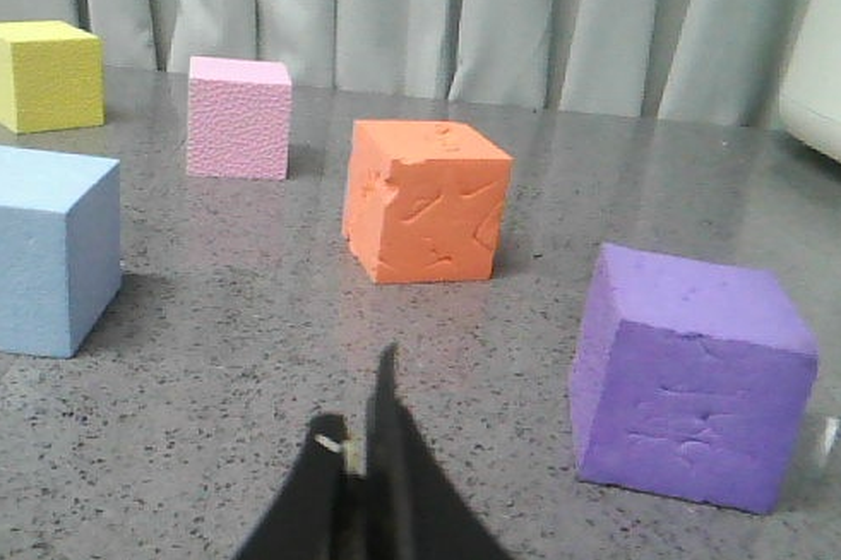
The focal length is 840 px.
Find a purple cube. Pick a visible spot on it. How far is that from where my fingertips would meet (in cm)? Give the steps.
Where the fingertips would meet: pixel (369, 475), depth ≈ 11.7 cm
Purple cube: pixel (692, 374), depth ≈ 25.1 cm
Ahead = object depth − fingertip depth = 25.1 − 11.7 = 13.4 cm
Right of the fingertips ≈ 9.9 cm
Down from the fingertips ≈ 0.7 cm
Straight-line distance = √(ahead² + right² + down²) = √(13.4² + 9.9² + 0.7²) = 16.7 cm
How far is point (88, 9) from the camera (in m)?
0.748
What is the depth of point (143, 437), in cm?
27.2
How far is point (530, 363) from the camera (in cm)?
33.7
